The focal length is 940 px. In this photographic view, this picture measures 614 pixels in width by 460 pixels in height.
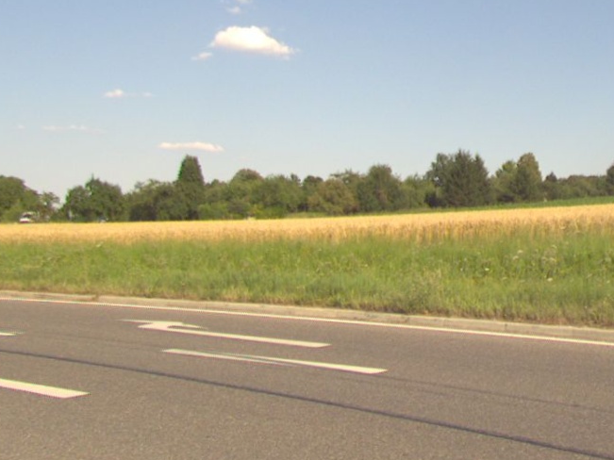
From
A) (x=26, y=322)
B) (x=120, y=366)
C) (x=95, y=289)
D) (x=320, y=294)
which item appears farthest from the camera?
(x=95, y=289)

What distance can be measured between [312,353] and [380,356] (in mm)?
843

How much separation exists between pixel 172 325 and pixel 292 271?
5.24m

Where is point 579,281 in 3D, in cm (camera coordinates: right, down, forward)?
(419, 77, 1405)

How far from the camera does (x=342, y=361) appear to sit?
9.63 metres

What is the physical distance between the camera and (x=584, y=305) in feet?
36.5

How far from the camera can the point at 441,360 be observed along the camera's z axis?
9.35 metres

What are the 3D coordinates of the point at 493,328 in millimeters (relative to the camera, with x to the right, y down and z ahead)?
(2286, 1173, 11294)

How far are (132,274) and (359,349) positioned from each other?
11172 millimetres

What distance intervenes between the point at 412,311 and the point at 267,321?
7.57ft

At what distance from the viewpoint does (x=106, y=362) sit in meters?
10.4

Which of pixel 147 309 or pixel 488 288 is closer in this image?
pixel 488 288

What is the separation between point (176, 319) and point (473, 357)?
249 inches

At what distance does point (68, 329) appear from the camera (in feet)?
45.9

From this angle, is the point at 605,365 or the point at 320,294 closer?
the point at 605,365

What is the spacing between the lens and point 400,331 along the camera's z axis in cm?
1196

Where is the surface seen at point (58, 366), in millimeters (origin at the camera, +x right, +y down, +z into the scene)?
(-2505, 1373, 10289)

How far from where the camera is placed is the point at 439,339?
10946 mm

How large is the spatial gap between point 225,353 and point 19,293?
407 inches

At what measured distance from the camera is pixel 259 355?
33.6 ft

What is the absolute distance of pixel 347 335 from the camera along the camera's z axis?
11708mm

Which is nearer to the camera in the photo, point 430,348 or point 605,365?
point 605,365

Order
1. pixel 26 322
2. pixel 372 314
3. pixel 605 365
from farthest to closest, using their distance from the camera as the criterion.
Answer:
pixel 26 322 > pixel 372 314 > pixel 605 365
